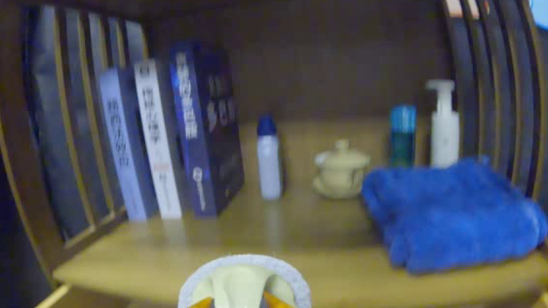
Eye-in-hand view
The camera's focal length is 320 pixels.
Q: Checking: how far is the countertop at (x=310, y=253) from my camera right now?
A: 30.0 centimeters
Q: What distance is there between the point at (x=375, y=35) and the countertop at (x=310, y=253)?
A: 39.8 centimeters
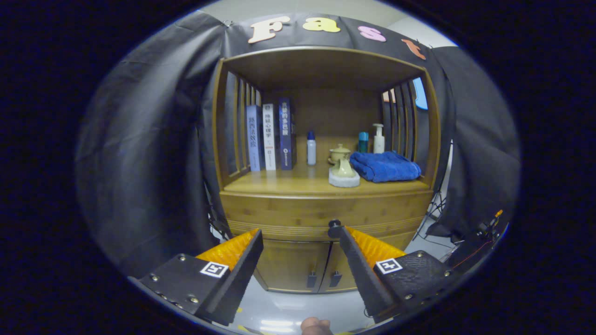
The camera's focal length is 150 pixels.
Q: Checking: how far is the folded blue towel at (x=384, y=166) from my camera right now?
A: 33.4 centimeters
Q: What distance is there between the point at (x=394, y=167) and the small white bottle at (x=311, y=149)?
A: 30.1 centimeters
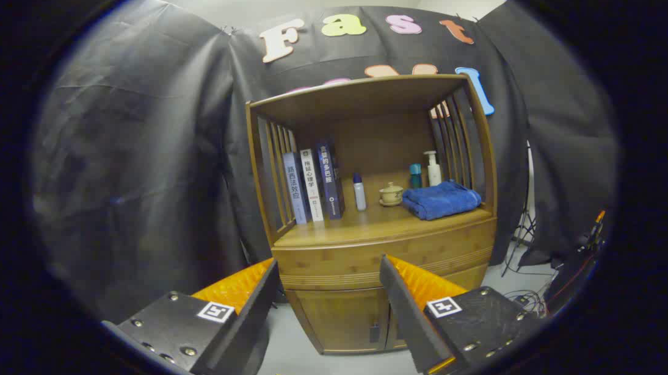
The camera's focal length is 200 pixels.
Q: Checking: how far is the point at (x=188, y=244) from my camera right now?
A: 49.7 centimeters
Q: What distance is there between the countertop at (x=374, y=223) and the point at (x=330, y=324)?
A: 36.0 centimeters
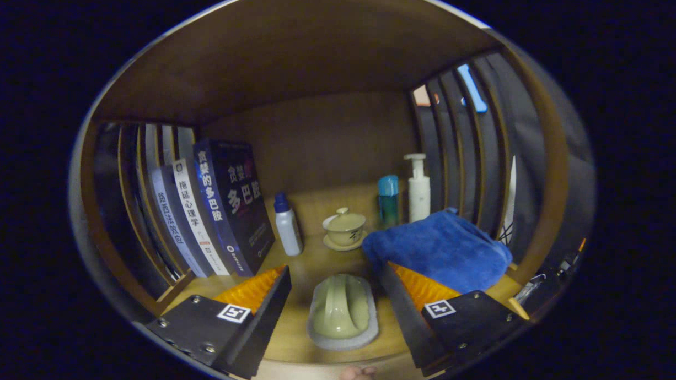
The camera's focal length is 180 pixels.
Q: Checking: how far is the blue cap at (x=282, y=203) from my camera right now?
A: 31.5 centimeters
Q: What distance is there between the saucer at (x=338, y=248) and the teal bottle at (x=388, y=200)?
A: 13.5 centimeters
